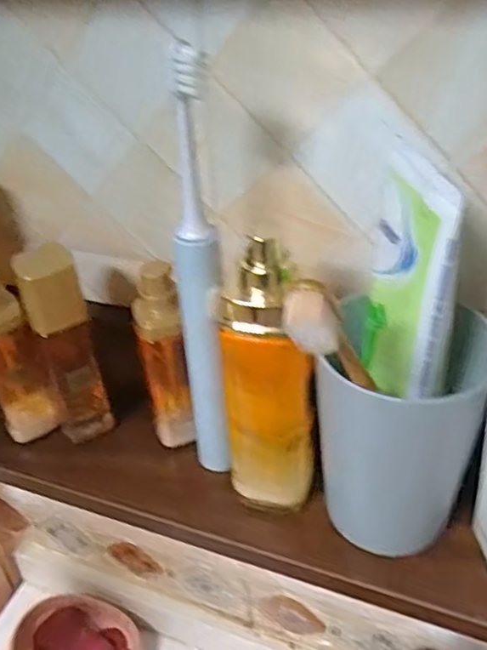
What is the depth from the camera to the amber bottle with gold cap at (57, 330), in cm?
36.5
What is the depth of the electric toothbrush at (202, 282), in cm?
29.2
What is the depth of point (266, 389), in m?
0.288
